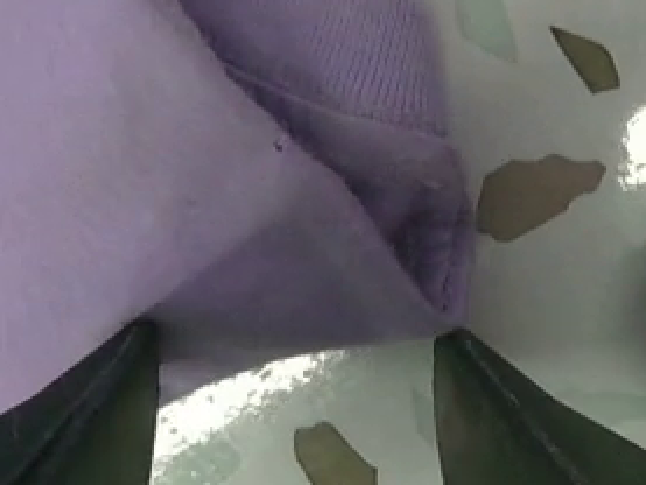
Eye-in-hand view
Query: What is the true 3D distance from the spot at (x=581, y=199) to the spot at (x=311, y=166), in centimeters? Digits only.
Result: 4
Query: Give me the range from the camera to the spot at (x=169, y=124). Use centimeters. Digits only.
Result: 14
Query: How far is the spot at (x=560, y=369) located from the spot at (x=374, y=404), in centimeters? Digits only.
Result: 3
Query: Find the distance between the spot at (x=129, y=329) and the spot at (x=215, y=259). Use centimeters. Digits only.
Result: 2
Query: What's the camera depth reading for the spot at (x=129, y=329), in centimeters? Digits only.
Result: 14
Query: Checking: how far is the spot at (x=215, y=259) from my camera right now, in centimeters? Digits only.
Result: 15
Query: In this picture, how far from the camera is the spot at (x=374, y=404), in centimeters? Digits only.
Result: 16
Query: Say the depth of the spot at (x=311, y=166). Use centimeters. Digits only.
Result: 14
